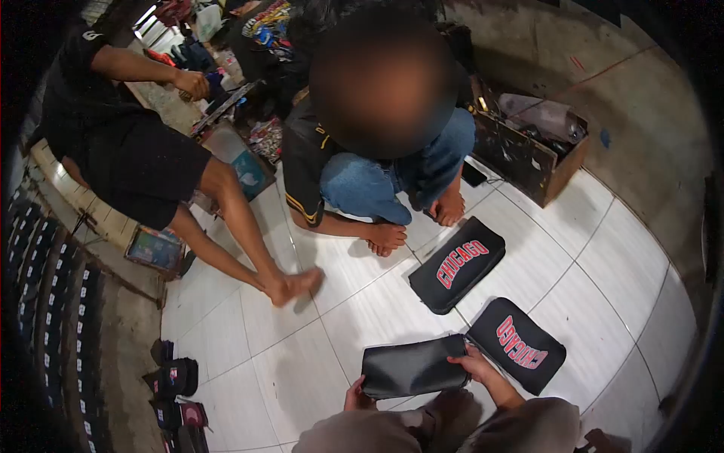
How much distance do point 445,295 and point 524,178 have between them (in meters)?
0.48

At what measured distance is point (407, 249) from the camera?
782 millimetres

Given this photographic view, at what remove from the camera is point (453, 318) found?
0.60 m

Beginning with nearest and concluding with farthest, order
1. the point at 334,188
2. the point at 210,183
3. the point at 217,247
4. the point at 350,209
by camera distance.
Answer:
1. the point at 334,188
2. the point at 350,209
3. the point at 210,183
4. the point at 217,247

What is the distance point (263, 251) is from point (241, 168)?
94.7 centimetres

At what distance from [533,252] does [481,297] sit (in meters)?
0.21

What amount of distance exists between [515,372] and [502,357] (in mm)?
61

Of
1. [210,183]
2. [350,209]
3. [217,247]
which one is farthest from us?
[217,247]

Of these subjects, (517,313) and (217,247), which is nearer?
(517,313)

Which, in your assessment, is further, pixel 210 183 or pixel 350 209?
pixel 210 183

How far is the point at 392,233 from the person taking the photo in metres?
0.80

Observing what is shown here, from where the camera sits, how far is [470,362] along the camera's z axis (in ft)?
1.48

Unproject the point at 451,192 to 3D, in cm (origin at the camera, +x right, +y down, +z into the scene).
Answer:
(27.9, -12.3, 71.7)

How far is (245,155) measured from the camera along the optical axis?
1275mm

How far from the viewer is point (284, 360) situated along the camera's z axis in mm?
742

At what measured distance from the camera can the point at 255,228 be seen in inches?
26.24

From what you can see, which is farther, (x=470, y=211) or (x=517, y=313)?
(x=470, y=211)

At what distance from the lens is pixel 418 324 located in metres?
0.64

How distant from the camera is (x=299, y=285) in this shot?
0.77 metres

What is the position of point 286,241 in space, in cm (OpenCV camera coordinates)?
(-37.1, 5.0, 105.5)

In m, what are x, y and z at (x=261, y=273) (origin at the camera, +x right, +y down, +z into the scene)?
(-0.331, 0.136, 0.684)

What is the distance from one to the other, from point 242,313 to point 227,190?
0.67m

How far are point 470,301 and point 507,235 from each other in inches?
9.27
